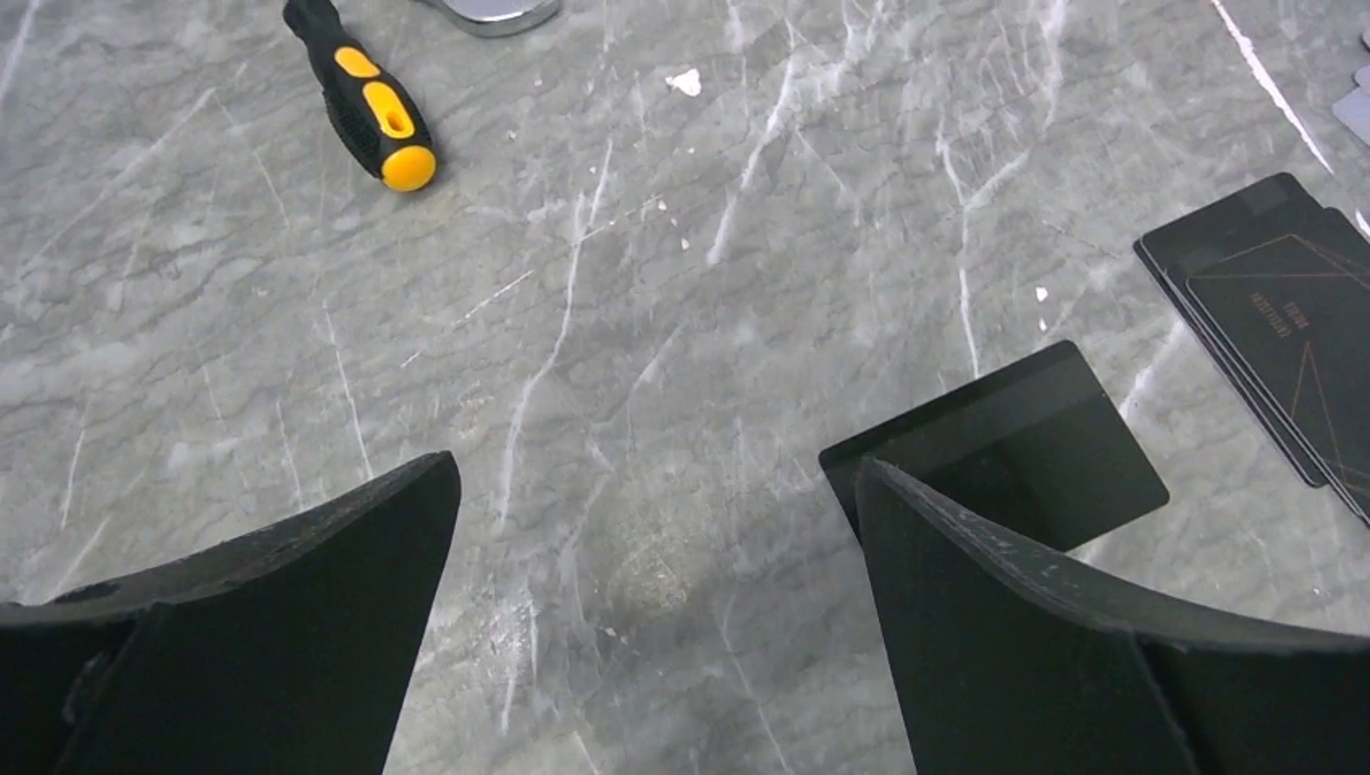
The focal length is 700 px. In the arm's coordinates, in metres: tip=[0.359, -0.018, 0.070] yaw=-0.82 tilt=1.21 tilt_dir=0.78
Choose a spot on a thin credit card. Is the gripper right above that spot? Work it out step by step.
Thin credit card: pixel (1281, 294)
Where the gripper would land: (678, 514)
Error right in the picture ≈ 0.180 m
Error up in the picture ≈ 0.064 m
Picture right, in the arm's axes = (cos(yaw), sin(yaw)) = (cos(-0.82), sin(-0.82)) = (0.682, -0.731)
Picture up, in the arm's axes = (-sin(yaw), cos(yaw)) = (0.731, 0.682)
Move = error right × picture right + error up × picture up = 0.180 × (0.682, -0.731) + 0.064 × (0.731, 0.682) = (0.170, -0.088) m
New position = tip + move = (0.359, -0.018) + (0.170, -0.088) = (0.529, -0.106) m
Distance to move = √(0.170² + (-0.088)²) = 0.191 m
Lined up (within 0.02 m)? 0.191 ≥ 0.02, so no
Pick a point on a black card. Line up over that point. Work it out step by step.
Black card: pixel (1020, 444)
Where the gripper would land: (678, 514)
Error right in the picture ≈ 0.099 m
Error up in the picture ≈ 0.020 m
Picture right, in the arm's axes = (cos(yaw), sin(yaw)) = (cos(-0.82), sin(-0.82)) = (0.682, -0.731)
Picture up, in the arm's axes = (-sin(yaw), cos(yaw)) = (0.731, 0.682)
Move = error right × picture right + error up × picture up = 0.099 × (0.682, -0.731) + 0.020 × (0.731, 0.682) = (0.082, -0.059) m
New position = tip + move = (0.359, -0.018) + (0.082, -0.059) = (0.441, -0.077) m
Distance to move = √(0.082² + (-0.059)²) = 0.101 m
Lined up already (within 0.02 m)? 0.101 ≥ 0.02, so no
